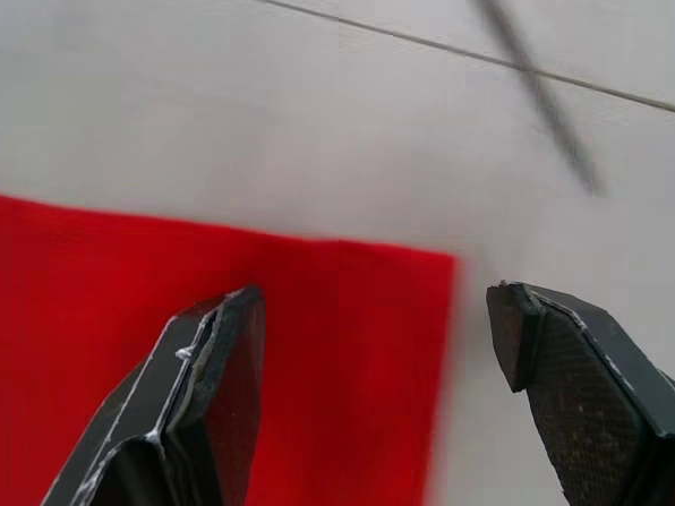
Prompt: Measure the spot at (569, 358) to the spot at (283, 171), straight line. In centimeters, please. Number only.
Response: 7.0

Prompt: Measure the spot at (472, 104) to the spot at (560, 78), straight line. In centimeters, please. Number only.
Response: 2.3

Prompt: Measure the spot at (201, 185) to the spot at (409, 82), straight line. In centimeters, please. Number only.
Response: 5.5

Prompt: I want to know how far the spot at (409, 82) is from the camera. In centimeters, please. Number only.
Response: 10.7

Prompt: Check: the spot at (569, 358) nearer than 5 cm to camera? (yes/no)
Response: No

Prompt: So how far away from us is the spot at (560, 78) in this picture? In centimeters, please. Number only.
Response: 10.7

